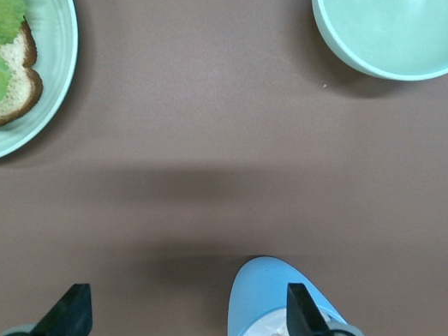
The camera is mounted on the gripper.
Determine whether the plate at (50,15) is within 18 inches of the end-effector fingertips. Yes or no?
Yes.
The mint-green bowl at (399,17): how far above or below the gripper axis, as the wrist camera sees it? In inches, please.
6.7 inches up.
In the photo, does the mint-green bowl at (399,17) appear to the left of the hand? Yes or no?
No.
Along the direction of approach, how far does the mint-green bowl at (399,17) lie ahead of the tips? In inches, please.
4.4 inches.
